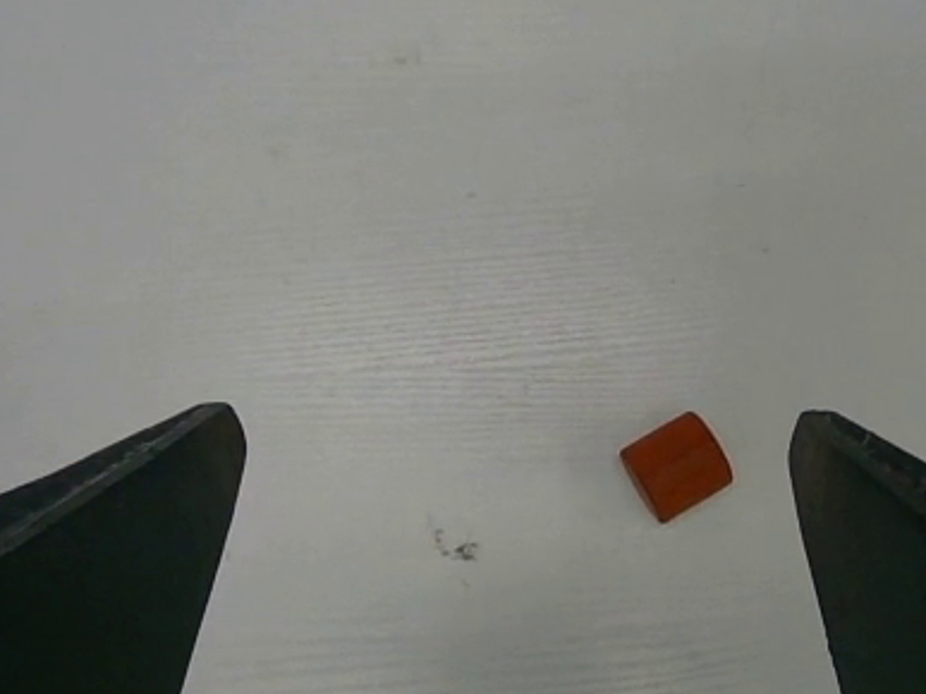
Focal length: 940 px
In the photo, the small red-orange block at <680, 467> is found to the right of the gripper.
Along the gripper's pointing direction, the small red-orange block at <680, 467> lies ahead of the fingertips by 81 millimeters.
